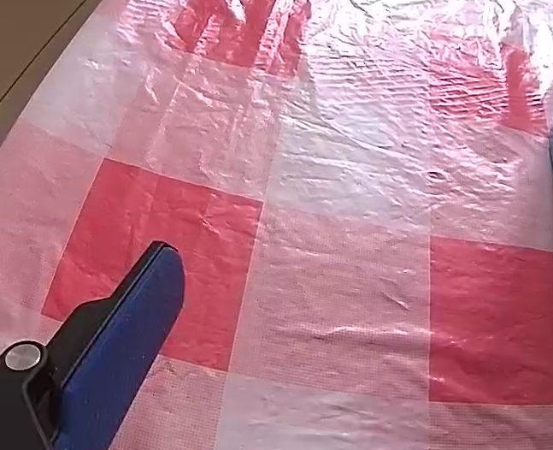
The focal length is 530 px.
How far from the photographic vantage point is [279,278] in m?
0.15

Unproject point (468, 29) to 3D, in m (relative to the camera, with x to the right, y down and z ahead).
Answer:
(0.091, -0.093, 0.227)

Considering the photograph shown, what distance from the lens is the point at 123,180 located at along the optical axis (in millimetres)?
164

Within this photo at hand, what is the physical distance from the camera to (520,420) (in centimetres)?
13.5

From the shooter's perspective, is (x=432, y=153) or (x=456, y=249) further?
(x=432, y=153)

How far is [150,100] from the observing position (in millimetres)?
181

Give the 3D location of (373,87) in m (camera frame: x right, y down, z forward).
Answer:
(0.038, -0.054, 0.199)

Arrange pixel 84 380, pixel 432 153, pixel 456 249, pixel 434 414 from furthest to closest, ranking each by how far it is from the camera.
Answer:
pixel 432 153, pixel 456 249, pixel 434 414, pixel 84 380

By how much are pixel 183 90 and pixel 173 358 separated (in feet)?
0.32

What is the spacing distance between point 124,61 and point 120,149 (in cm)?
4.0

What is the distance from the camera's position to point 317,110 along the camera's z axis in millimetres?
190

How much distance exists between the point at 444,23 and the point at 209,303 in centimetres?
17.2

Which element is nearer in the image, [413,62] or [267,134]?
[267,134]

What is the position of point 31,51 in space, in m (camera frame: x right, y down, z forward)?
(-0.431, -0.261, 0.797)

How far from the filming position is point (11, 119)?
0.73 metres

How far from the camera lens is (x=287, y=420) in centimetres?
13.3

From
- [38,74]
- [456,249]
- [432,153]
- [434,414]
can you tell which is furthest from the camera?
[38,74]

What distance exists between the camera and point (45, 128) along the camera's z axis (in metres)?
0.17

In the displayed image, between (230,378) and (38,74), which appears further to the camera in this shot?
(38,74)

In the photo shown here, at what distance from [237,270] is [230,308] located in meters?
0.01

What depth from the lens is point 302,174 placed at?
17.5 centimetres

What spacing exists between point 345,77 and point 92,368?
0.16 metres

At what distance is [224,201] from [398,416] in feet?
0.27
